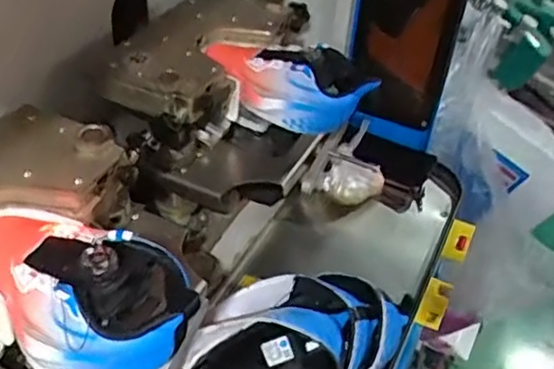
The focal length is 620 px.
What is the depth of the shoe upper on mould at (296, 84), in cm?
75.1
